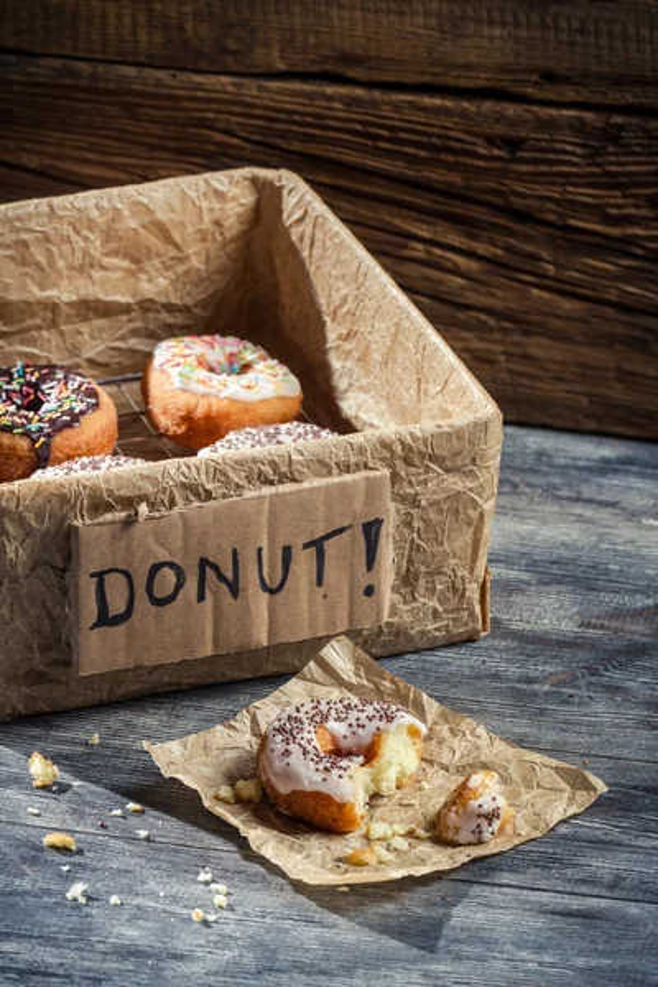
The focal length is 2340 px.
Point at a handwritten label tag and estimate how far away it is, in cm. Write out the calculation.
Pixel: (231, 574)
Edges: (73, 611), (389, 538)
Size in pixels = √((389 - 73)² + (611 - 538)²) = 324 px
Real size ≈ 15.9 cm
Distance from the camera = focal length · real size / size in pixels = 2340 · 15.9 / 324 = 114.8 cm
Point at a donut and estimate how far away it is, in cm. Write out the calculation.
Pixel: (338, 759)
Edges: (262, 782), (426, 731)
Size in pixels = √((426 - 262)² + (782 - 731)²) = 172 px
Real size ≈ 8.1 cm
Distance from the camera = focal length · real size / size in pixels = 2340 · 8.1 / 172 = 110.2 cm
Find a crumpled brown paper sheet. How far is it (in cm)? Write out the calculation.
Pixel: (438, 769)
Edges: (152, 755), (602, 792)
Size in pixels = √((602 - 152)² + (792 - 755)²) = 452 px
Real size ≈ 21.7 cm
Distance from the camera = focal length · real size / size in pixels = 2340 · 21.7 / 452 = 112.3 cm
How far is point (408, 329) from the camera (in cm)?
127.4
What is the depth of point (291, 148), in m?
1.441
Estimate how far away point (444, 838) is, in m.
1.080
